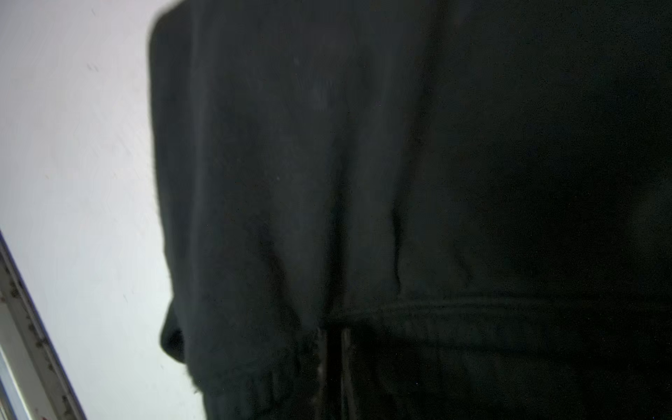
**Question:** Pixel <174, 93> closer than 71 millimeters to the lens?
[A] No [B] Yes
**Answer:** A

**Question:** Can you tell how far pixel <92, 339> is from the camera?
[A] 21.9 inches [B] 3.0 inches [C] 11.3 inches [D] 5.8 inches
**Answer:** D

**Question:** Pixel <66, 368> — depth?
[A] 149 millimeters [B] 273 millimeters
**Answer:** A

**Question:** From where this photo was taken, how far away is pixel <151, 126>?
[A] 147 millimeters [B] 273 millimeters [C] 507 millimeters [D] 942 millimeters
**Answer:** A

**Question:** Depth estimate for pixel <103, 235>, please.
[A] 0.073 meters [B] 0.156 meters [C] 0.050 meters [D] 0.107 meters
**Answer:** B

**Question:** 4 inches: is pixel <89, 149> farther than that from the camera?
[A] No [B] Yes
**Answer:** B

